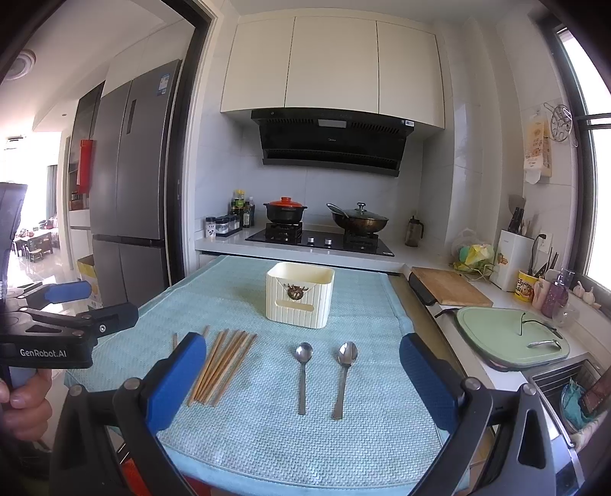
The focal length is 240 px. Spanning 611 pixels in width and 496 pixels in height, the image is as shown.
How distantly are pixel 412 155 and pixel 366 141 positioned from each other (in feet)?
1.274

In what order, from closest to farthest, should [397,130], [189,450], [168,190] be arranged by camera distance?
[189,450] < [168,190] < [397,130]

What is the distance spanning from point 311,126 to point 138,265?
1315mm

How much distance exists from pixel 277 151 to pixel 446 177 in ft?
3.348

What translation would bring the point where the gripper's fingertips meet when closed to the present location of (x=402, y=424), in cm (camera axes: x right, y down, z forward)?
(16.5, 22.9, 16.8)

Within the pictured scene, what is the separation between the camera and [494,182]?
780mm

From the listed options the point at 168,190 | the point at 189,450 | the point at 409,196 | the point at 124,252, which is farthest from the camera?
the point at 409,196

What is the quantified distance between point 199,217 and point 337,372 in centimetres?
103.2

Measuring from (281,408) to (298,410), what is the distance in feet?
0.089

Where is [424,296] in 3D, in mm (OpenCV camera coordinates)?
(403, 106, 691)

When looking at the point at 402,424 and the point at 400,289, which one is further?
the point at 400,289

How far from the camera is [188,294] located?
68.3cm

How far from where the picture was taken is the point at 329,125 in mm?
1171

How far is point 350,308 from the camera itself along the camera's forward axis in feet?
2.282

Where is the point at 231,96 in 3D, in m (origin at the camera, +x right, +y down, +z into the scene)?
(-0.401, -0.961, 1.051)

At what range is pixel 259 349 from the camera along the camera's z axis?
0.481m

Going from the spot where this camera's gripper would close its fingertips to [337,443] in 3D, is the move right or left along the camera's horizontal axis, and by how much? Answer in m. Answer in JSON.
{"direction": "right", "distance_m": 0.051}

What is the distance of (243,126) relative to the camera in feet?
4.663

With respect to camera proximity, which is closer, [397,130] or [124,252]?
[397,130]

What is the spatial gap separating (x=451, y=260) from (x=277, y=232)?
94.6 centimetres

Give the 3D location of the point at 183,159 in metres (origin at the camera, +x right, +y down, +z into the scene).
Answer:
(-0.556, -0.495, 0.927)

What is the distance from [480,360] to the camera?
34.1cm

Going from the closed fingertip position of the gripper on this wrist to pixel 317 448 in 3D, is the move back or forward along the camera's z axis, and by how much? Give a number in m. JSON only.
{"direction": "forward", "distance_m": 0.132}

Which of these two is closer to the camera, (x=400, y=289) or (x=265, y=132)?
(x=400, y=289)

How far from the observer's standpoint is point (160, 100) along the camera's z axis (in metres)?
0.861

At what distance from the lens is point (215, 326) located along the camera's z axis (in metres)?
0.549

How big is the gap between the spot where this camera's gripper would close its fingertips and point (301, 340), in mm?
420
